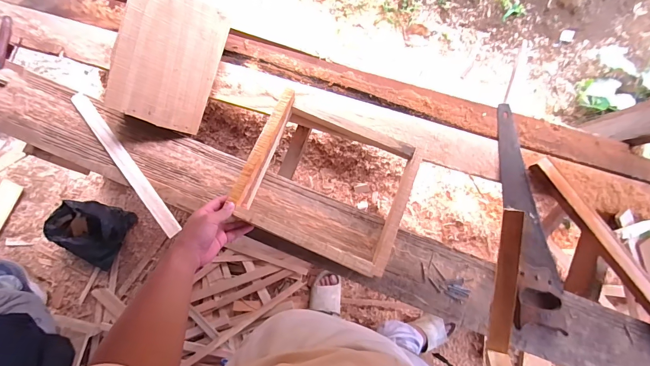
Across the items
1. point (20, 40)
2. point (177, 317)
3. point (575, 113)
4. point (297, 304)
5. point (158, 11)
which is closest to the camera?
point (177, 317)

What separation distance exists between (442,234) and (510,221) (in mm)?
615

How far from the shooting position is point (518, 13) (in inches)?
83.00

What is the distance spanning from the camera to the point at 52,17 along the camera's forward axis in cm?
76.7

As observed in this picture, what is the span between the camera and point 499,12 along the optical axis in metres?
2.104

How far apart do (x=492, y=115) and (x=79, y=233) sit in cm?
147.5

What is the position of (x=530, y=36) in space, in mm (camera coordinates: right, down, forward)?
(1358, -965, 2158)

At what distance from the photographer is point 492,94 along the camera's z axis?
2.028 metres

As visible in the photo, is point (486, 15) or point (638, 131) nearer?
point (638, 131)

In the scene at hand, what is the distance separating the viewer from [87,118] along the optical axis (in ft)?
2.361

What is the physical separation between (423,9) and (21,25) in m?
2.023

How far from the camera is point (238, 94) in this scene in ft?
2.523

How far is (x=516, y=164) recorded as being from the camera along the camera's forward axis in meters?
0.766

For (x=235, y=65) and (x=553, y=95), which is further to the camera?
(x=553, y=95)

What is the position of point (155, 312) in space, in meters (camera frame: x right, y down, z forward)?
(-0.233, 0.178, 0.450)

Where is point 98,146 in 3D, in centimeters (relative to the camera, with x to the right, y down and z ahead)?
(-50.4, -8.1, 72.8)

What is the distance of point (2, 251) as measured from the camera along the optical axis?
1.286 meters

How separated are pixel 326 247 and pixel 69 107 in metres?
0.667

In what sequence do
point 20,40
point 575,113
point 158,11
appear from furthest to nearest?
point 575,113 > point 20,40 > point 158,11

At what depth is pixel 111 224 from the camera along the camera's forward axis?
124.6cm

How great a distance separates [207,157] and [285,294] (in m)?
0.747

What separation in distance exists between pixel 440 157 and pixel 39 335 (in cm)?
126.6

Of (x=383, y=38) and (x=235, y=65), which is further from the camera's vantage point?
(x=383, y=38)
